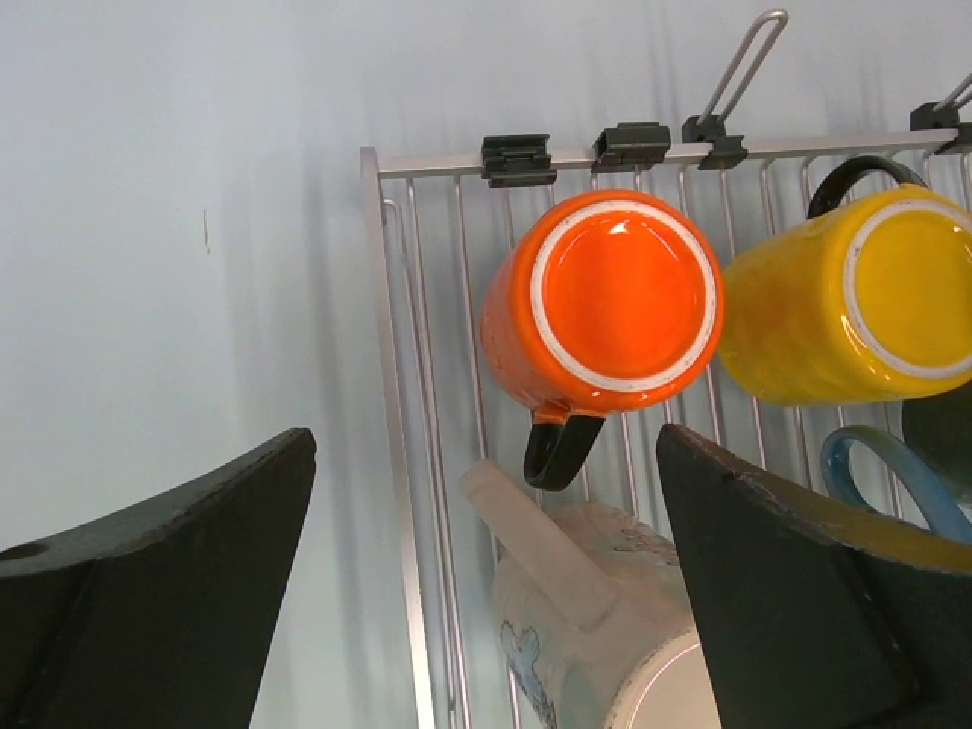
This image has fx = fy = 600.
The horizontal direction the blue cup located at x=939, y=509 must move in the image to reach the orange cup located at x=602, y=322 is left.
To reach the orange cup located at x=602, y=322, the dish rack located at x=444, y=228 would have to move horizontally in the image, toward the right.
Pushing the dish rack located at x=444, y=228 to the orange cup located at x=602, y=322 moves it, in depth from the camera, closer
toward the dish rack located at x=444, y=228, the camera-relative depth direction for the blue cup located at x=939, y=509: farther
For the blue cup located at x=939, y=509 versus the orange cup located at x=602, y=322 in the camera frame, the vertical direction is down.
